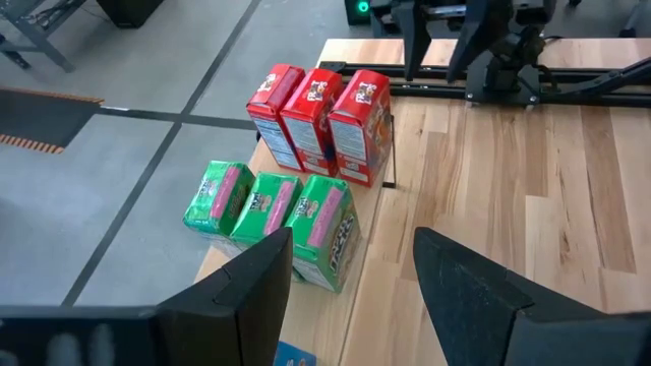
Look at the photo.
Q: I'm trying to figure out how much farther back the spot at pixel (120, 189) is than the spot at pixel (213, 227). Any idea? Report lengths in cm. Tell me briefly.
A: 161 cm more distance.
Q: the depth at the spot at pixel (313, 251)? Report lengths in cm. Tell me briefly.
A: It's roughly 26 cm from the lens.
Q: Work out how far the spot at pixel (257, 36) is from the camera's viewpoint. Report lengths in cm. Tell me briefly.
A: Approximately 247 cm.
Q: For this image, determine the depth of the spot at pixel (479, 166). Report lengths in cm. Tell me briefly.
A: It's roughly 57 cm from the lens.
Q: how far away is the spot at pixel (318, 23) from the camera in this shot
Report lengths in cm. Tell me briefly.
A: About 238 cm from the camera.
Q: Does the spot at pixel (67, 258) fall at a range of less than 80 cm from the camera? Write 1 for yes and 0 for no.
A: 0
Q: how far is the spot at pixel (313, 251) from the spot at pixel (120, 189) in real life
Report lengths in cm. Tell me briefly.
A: roughly 203 cm
